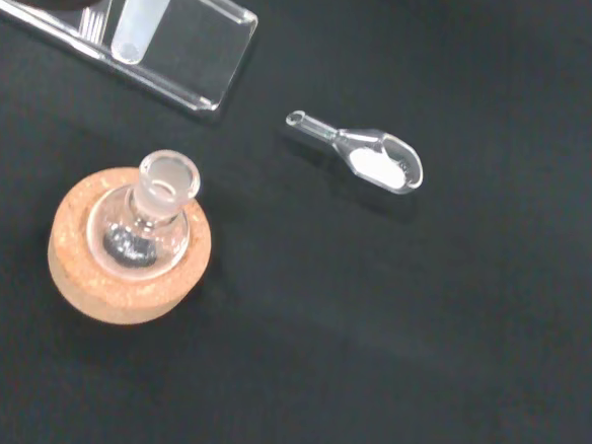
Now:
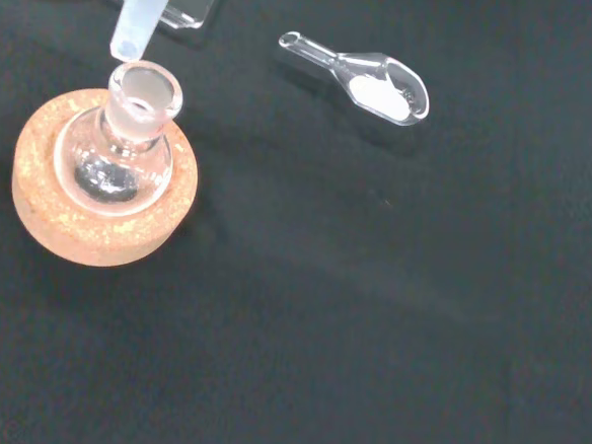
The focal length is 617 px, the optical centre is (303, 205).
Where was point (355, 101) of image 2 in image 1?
[355, 172]
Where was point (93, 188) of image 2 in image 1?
[119, 255]
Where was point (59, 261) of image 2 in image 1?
[86, 319]
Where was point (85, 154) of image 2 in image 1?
[114, 226]
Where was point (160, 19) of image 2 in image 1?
[181, 102]
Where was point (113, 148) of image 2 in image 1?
[138, 221]
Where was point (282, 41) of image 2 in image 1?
[289, 119]
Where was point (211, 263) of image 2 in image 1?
[221, 321]
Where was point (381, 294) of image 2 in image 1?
[377, 351]
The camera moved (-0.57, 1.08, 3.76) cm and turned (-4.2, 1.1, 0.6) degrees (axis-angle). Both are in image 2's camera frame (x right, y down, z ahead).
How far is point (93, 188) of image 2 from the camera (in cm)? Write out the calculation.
Match in image 1: (119, 255)
Lens distortion: small
Corrected for the turn = (119, 255) rotated by (4.2, -1.1, -0.6) degrees = (107, 212)
Parallax in y = 212 - 188 = 24 px
Pixels from centre = 212 - 205 = 7 px
Depth = (focal length × move down - pixels from centre × move ahead) / parallax = (617 × 1.08 - 7 × 3.76) / 24 = (666.36 - 26.32) / 24 = 640.04 / 24 = 26.7 cm
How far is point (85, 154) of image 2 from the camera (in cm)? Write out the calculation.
Match in image 1: (114, 226)
Lens distortion: small
Corrected for the turn = (114, 226) rotated by (4.2, -1.1, -0.6) degrees = (101, 183)
Parallax in y = 183 - 154 = 29 px
Pixels from centre = 183 - 205 = -22 px
Depth = (focal length × move down - pixels from centre × move ahead) / parallax = (617 × 1.08 - (-22) × 3.76) / 29 = (666.36 - (-82.72)) / 29 = 749.08 / 29 = 25.8 cm
